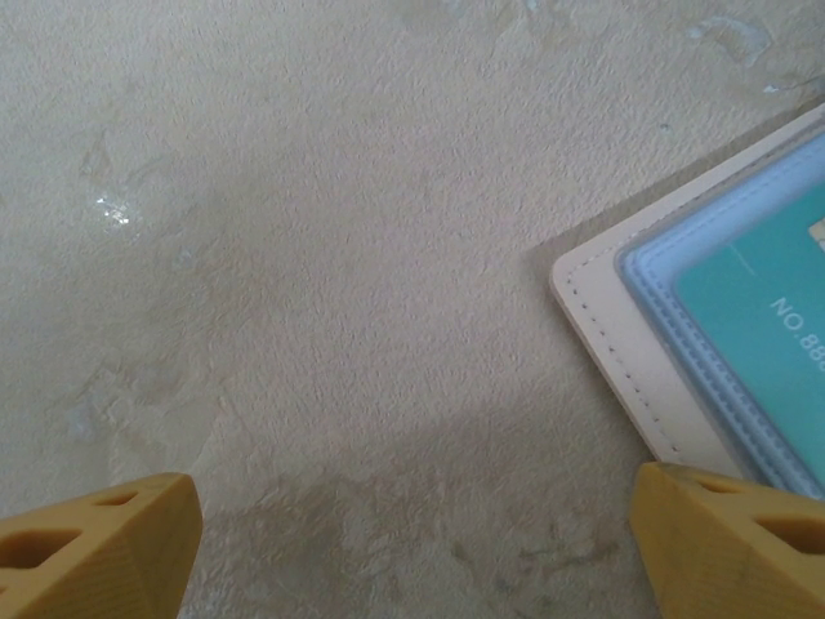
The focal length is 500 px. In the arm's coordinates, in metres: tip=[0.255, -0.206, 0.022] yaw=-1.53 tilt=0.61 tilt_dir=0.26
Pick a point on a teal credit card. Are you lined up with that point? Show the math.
Teal credit card: pixel (754, 295)
Going straight down, the gripper lands at: (417, 481)
Error right in the image ~ 0.060 m
Error up in the image ~ 0.036 m
Image right, in the arm's axes = (cos(yaw), sin(yaw)) = (cos(-1.53), sin(-1.53)) = (0.041, -0.999)
Image up, in the arm's axes = (-sin(yaw), cos(yaw)) = (0.999, 0.041)
Move = error right * image right + error up * image up = 0.060 * (0.041, -0.999) + 0.036 * (0.999, 0.041) = (0.038, -0.058) m
Target = tip + move = (0.255, -0.206) + (0.038, -0.058) = (0.293, -0.264) m
Length of the move = sqrt(0.038**2 + (-0.058)**2) = 0.069 m
Lined up (within 0.02 m)? 0.069 >= 0.02, so no
